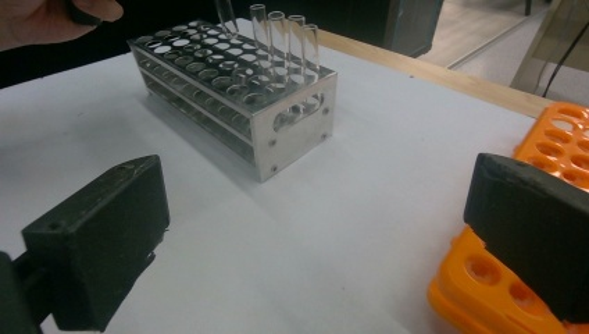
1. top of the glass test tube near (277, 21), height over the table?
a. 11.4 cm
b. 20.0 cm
a. 11.4 cm
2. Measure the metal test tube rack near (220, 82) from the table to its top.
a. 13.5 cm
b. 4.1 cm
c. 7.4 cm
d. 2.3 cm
c. 7.4 cm
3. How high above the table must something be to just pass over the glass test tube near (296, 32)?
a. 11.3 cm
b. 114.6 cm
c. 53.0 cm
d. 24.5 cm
a. 11.3 cm
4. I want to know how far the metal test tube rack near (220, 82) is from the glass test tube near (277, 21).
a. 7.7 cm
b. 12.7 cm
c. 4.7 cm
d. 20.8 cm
a. 7.7 cm
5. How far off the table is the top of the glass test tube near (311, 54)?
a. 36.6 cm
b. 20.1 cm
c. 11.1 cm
c. 11.1 cm
